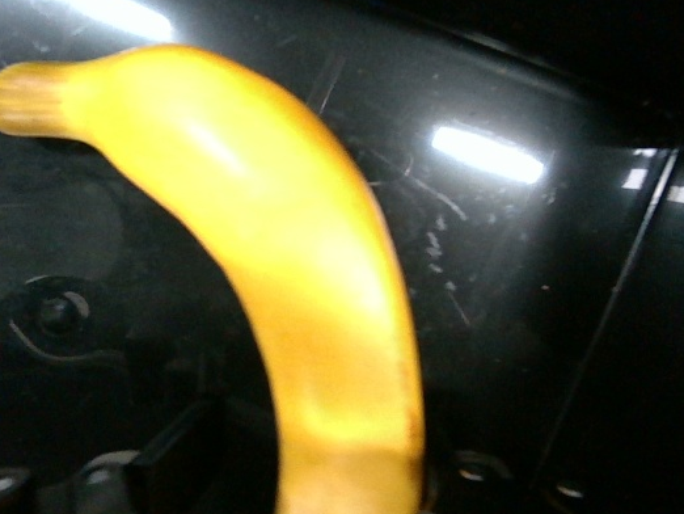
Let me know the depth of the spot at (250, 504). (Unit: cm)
About 15.4cm

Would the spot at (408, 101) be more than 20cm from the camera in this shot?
No

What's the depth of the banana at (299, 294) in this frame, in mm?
About 98mm

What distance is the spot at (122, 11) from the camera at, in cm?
About 12.8cm

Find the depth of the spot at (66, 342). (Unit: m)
About 0.143m

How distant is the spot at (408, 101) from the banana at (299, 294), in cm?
About 6.6cm

